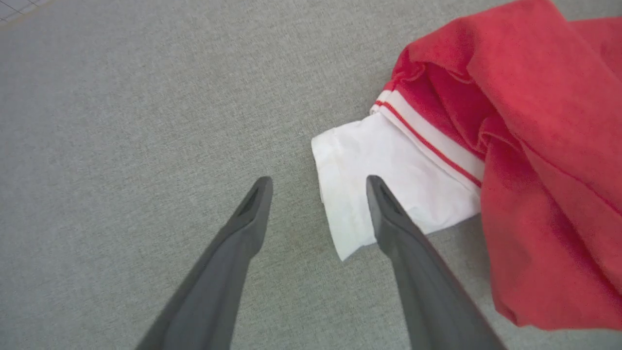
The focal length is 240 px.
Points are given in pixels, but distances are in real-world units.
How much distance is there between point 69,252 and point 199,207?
0.336 feet

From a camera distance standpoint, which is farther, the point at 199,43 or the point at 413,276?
the point at 199,43

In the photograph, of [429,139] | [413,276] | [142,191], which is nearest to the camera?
[413,276]

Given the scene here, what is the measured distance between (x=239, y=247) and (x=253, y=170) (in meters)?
0.09

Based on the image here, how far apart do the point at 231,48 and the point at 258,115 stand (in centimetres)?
5.7

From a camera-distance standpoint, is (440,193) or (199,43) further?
(199,43)

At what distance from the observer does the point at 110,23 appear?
0.610ft

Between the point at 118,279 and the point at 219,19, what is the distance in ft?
0.65

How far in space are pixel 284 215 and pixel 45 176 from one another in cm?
18.4

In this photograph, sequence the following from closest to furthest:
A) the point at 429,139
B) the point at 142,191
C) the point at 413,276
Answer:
the point at 413,276 → the point at 429,139 → the point at 142,191

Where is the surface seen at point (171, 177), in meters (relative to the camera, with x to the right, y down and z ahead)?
(-0.094, 0.007, 0.160)

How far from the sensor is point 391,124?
14.4 centimetres

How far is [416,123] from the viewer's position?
0.14 metres

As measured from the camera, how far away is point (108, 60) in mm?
178

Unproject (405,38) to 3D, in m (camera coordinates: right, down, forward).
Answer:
(0.068, -0.092, 0.166)

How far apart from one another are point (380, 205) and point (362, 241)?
0.06 meters

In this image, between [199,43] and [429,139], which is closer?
[429,139]

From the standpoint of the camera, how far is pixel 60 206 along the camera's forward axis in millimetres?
163

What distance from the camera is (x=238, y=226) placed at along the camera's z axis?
78 mm

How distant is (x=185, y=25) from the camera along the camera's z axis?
0.18 metres

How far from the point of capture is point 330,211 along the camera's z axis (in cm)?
14.7

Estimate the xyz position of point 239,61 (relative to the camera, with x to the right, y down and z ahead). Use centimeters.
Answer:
(-5.1, -7.7, 16.9)

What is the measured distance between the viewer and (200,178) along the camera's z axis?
158mm
